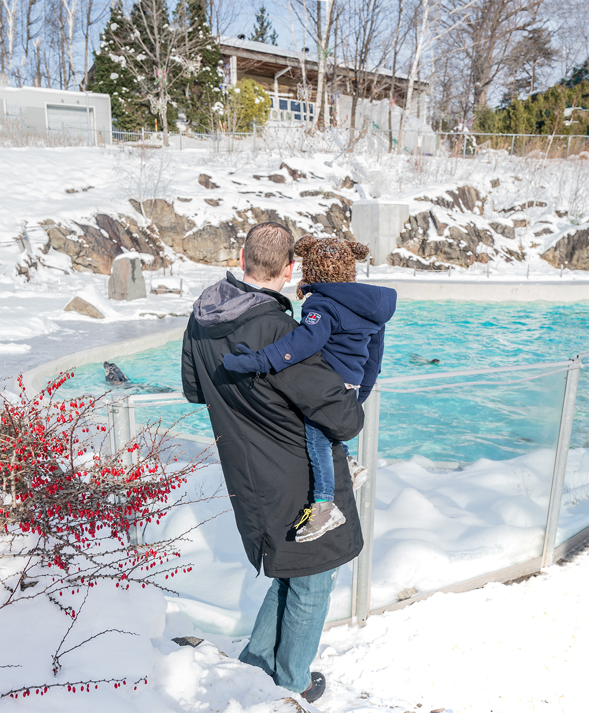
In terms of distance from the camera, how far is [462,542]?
2.88m

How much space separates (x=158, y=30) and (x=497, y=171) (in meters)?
16.6

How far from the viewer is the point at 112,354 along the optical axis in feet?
23.9

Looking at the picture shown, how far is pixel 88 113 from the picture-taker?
2266cm

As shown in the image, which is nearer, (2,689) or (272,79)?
(2,689)

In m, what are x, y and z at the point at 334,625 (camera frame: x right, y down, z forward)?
(0.19, 1.29, 2.56)

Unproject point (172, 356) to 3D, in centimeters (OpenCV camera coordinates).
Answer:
(-183, 0, 797)

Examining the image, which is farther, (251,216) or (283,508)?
(251,216)

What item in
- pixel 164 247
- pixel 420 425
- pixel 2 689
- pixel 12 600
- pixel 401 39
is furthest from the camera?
pixel 401 39

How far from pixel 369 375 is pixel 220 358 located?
56 centimetres

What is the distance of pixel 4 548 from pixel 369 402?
1.51 metres

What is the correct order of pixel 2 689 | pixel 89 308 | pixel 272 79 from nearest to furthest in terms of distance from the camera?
pixel 2 689, pixel 89 308, pixel 272 79

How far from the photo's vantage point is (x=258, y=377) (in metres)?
1.64

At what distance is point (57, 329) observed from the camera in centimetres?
802

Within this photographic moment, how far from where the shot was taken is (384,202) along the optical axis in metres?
16.8

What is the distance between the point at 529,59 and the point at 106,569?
39.3 metres

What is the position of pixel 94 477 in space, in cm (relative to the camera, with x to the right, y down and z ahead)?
(-67, 40, 178)

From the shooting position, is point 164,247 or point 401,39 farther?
point 401,39

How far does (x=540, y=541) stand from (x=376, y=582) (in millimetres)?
1199

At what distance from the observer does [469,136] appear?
2511cm

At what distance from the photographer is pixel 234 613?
2.42 m

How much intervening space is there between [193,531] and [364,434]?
1.07 metres

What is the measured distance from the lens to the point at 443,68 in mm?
33344
